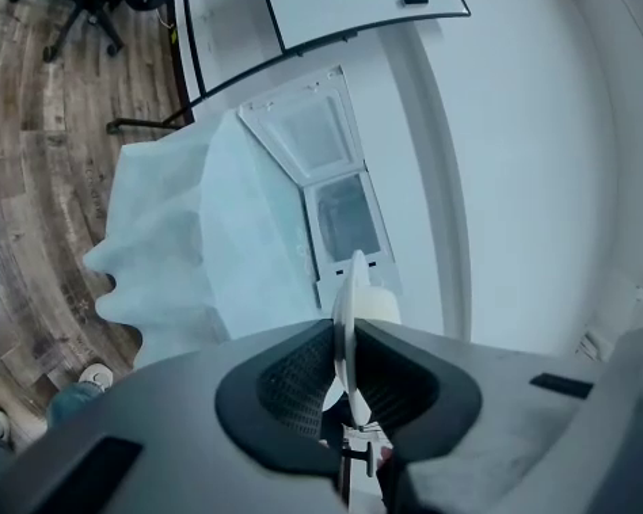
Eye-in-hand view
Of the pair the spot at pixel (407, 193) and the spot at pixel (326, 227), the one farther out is the spot at pixel (407, 193).
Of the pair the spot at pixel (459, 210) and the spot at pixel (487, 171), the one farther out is the spot at pixel (459, 210).
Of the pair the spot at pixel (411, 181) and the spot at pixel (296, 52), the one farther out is the spot at pixel (411, 181).
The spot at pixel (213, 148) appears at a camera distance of 31.1cm.
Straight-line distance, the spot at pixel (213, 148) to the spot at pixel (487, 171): 120.4cm.
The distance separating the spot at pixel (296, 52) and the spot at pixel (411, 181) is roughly 88.3cm.
